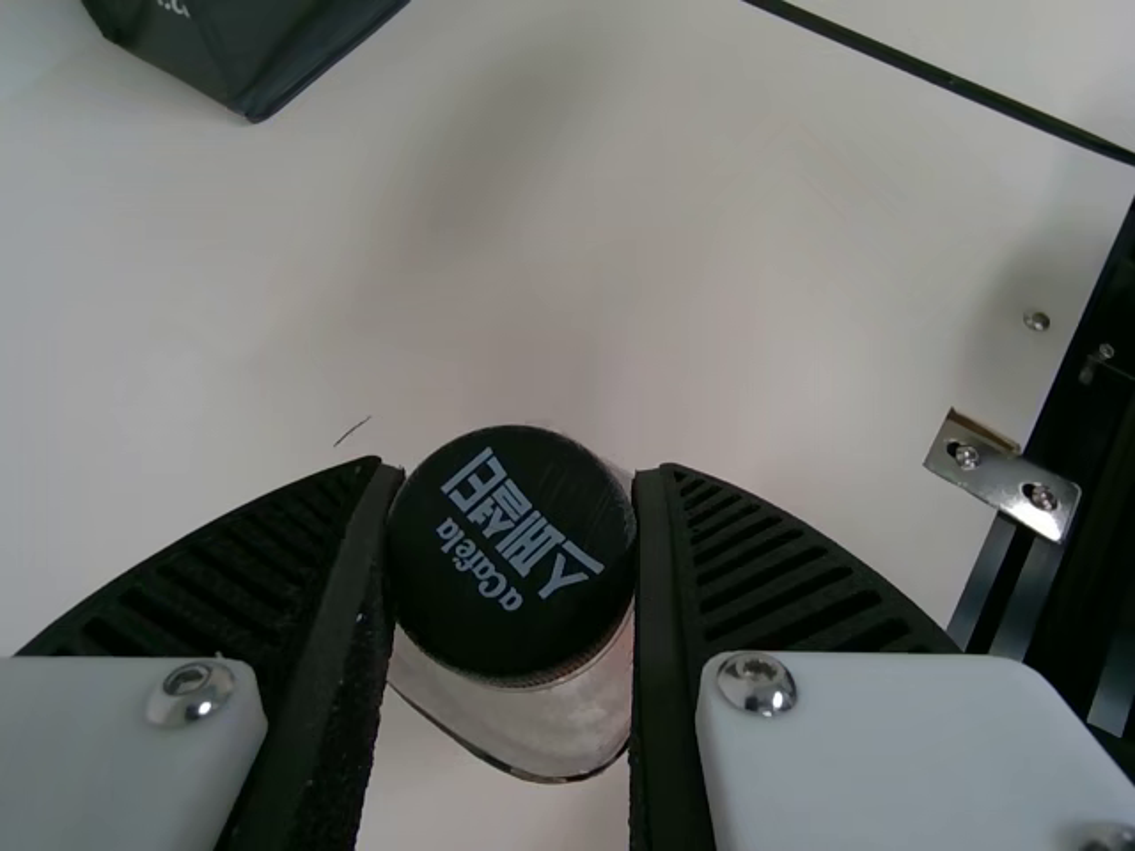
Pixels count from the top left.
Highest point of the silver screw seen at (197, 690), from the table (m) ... 0.244
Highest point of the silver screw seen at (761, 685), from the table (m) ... 0.245
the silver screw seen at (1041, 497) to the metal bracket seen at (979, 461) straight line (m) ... 0.032
